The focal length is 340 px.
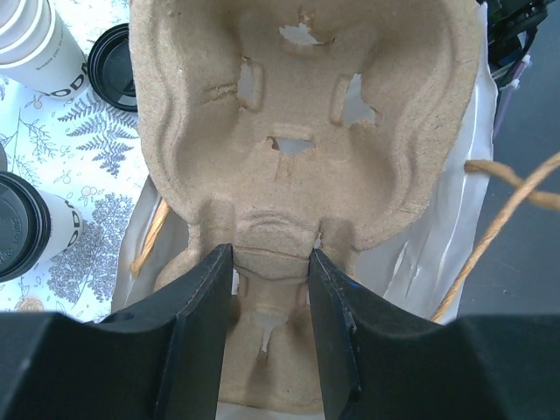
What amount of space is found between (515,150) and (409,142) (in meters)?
0.44

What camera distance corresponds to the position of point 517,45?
0.43 metres

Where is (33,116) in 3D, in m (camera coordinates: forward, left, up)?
(0.373, 0.264, 0.106)

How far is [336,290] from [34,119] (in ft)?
1.36

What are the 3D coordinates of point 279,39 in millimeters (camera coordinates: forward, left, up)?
(132, -2, 67)

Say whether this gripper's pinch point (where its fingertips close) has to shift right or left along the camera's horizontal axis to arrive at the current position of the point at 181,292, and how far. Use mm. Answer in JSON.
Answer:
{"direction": "left", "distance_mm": 23}

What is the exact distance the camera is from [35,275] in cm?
36.9

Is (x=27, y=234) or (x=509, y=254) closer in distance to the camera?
(x=27, y=234)

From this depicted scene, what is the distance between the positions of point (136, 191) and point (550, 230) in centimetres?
53.1

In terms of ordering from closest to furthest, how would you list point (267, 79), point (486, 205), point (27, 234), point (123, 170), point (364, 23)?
point (364, 23) < point (267, 79) < point (27, 234) < point (123, 170) < point (486, 205)

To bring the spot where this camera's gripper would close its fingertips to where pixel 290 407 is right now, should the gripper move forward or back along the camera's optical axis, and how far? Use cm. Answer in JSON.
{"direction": "forward", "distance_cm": 3.2}

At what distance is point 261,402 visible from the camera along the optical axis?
18.0cm

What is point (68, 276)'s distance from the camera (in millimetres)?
373

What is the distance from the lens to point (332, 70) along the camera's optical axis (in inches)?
5.40

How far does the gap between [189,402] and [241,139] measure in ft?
0.35

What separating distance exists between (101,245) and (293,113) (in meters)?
0.31

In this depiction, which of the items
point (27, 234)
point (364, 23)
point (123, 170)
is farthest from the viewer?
point (123, 170)

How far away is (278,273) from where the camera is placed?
5.60 inches

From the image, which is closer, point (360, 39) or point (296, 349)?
point (360, 39)

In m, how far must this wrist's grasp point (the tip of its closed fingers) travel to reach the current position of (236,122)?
0.06

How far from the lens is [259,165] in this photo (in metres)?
0.15

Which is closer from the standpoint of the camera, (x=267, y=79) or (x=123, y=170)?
(x=267, y=79)

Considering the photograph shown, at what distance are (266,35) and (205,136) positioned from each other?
0.05m

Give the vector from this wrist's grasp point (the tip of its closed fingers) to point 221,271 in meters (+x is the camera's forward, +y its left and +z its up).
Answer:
(-0.030, 0.016, -0.002)

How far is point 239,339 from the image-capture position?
0.17 m

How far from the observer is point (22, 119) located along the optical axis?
0.37 metres

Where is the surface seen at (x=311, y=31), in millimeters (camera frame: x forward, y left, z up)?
(126, -14, 67)
